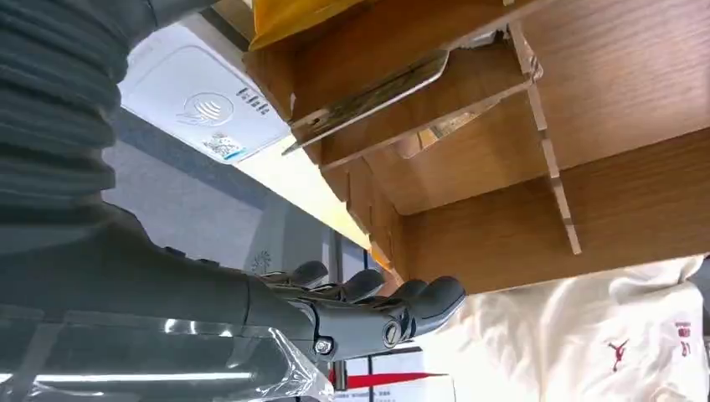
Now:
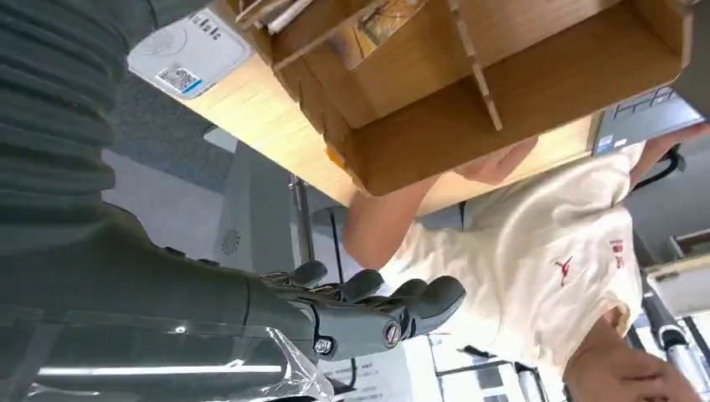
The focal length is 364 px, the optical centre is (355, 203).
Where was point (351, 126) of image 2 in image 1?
[400, 213]
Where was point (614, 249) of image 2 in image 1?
[680, 332]
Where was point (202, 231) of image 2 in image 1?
[236, 243]
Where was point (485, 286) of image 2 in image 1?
[525, 360]
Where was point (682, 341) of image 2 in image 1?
out of view
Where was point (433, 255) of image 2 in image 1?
[470, 319]
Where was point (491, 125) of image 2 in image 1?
[567, 247]
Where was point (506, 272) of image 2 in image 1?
[550, 348]
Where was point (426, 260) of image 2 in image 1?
[462, 325]
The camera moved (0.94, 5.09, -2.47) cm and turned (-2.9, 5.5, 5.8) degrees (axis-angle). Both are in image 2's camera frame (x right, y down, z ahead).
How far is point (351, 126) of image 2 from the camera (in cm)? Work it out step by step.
Same point in image 1: (400, 213)
Lens distortion: small
With the camera's turn undone = (400, 213) rotated by (2.9, -5.5, -5.8) degrees = (365, 192)
Disparity in y = 192 - 126 = 66 px
Pixels from centre = 192 - 203 = -11 px
Depth = (focal length * move down - pixels from centre * move ahead) / disparity = (364 * 5.09 - (-11) * (-2.47)) / 66 = (1852.76 - 27.17) / 66 = 1825.59 / 66 = 27.7 cm
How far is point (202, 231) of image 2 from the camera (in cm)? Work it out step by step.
Same point in image 1: (236, 243)
Lens distortion: small
With the camera's turn undone = (236, 243) rotated by (2.9, -5.5, -5.8) degrees = (201, 240)
Disparity in y = 240 - 231 = 9 px, too small to triangulate
Depth: about 225.7 cm
